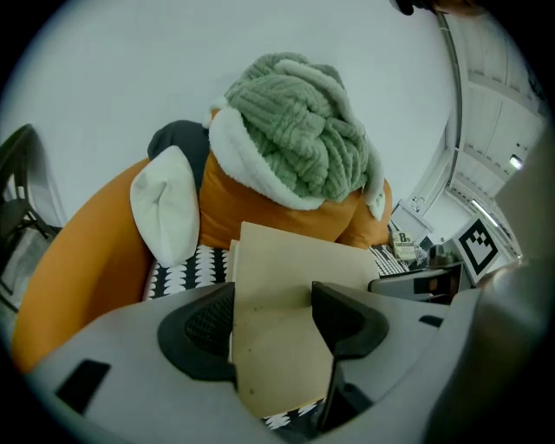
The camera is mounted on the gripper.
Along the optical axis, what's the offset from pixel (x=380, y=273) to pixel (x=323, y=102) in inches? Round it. Just about -14 inches.
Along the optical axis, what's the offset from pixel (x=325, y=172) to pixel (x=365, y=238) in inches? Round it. Just about 12 inches.
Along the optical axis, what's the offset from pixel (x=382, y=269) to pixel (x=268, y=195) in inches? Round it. Just about -14 inches.
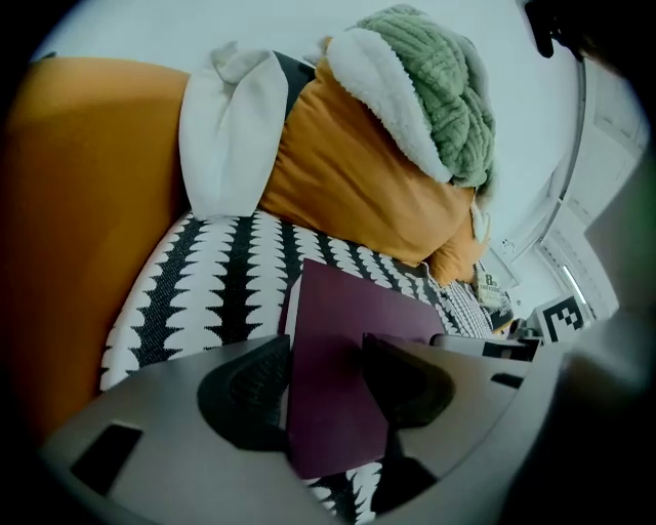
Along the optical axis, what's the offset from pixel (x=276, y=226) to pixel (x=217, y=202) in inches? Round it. Just about -3 inches.
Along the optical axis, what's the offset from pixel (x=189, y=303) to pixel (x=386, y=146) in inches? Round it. Just about 3 inches.
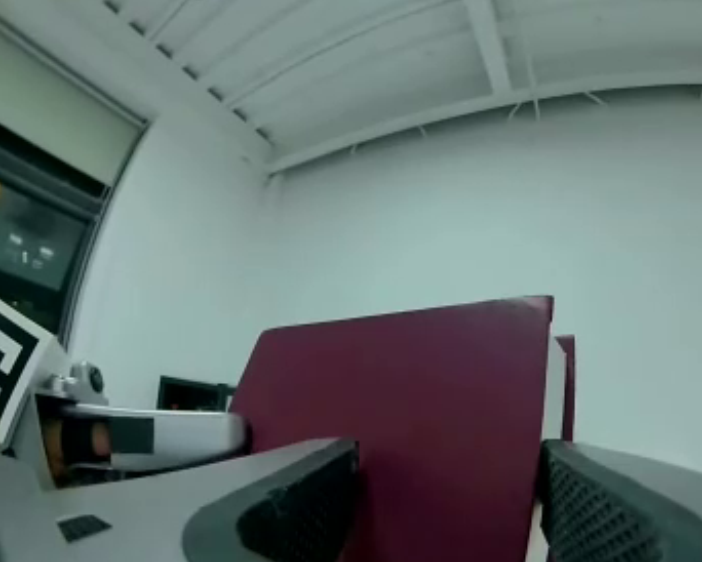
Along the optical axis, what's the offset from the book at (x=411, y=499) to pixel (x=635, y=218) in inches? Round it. Just about 35 inches.
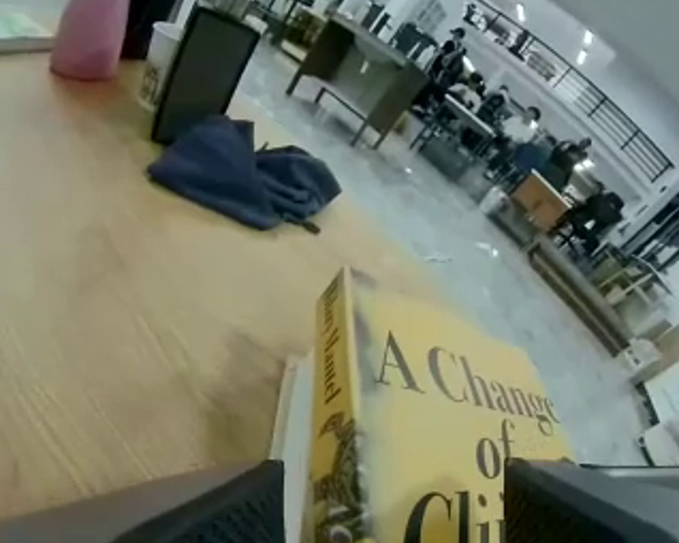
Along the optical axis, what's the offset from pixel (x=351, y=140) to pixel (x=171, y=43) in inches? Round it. Just about -86 inches.
